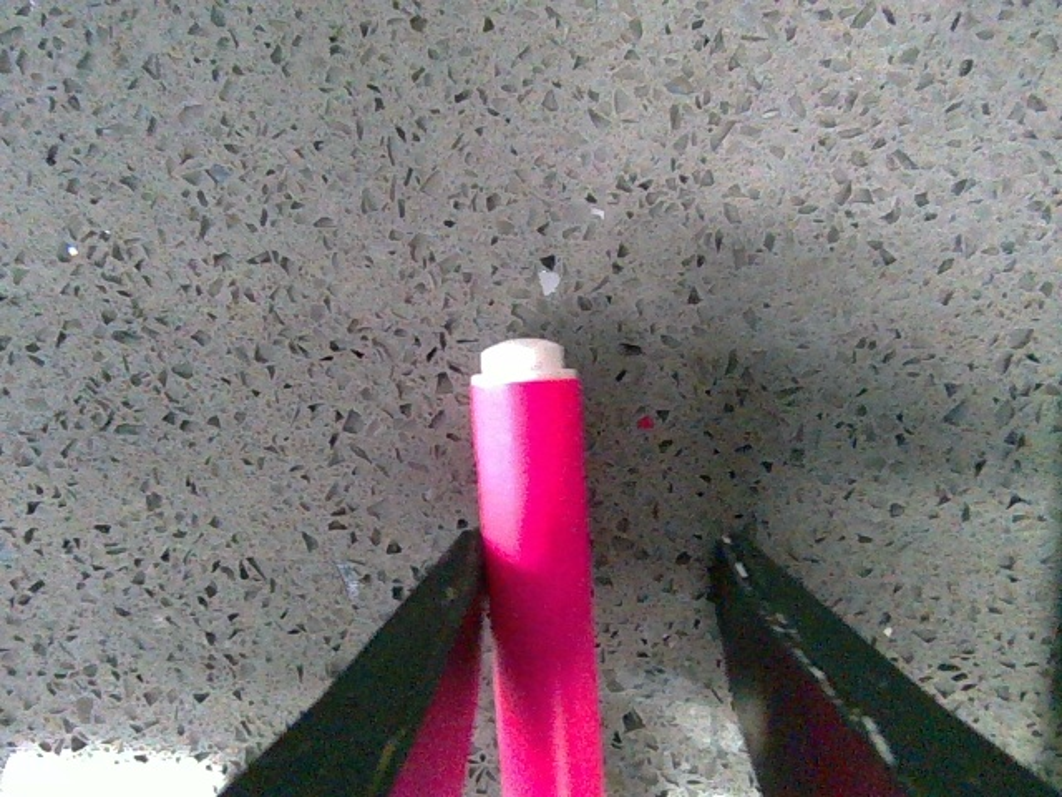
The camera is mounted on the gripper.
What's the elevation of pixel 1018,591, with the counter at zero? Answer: It's 0.0 cm up.
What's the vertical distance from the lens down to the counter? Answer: It's 10.0 cm up.
